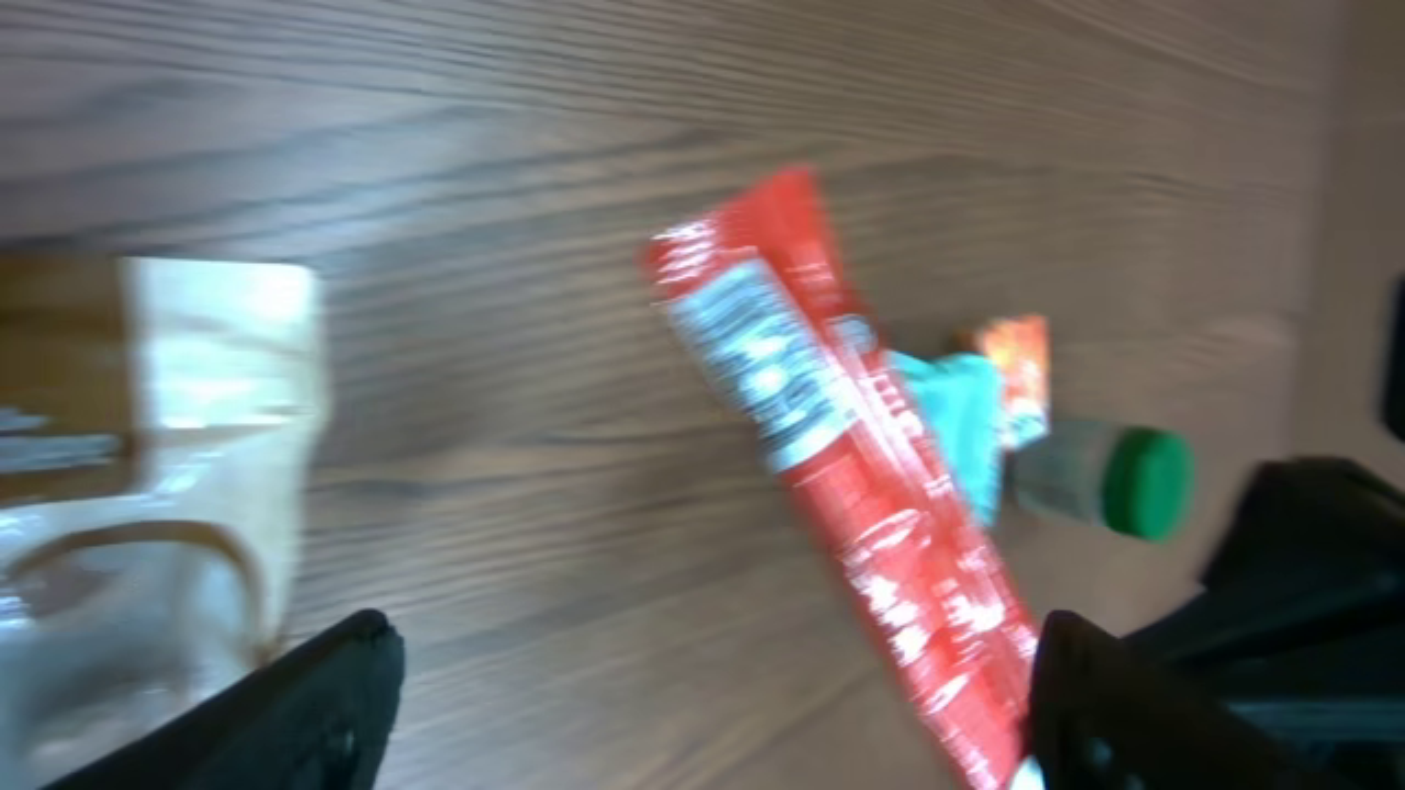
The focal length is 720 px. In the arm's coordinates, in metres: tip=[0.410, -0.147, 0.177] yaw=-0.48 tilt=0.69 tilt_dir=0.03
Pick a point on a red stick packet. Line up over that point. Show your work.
Red stick packet: pixel (743, 271)
Where the gripper would land: (386, 431)
Offset right in the image ~ 0.015 m
Offset up in the image ~ 0.051 m
Image right, in the arm's axes = (cos(yaw), sin(yaw)) = (cos(-0.48), sin(-0.48)) = (0.887, -0.462)
Image up, in the arm's axes = (-sin(yaw), cos(yaw)) = (0.462, 0.887)
Move = offset right * image right + offset up * image up = 0.015 * (0.887, -0.462) + 0.051 * (0.462, 0.887) = (0.037, 0.038) m
Goal = tip + move = (0.410, -0.147) + (0.037, 0.038) = (0.447, -0.109) m
Length of the move = sqrt(0.037**2 + 0.038**2) = 0.053 m
Lined up before the move (within 0.02 m)? 0.053 >= 0.02, so no
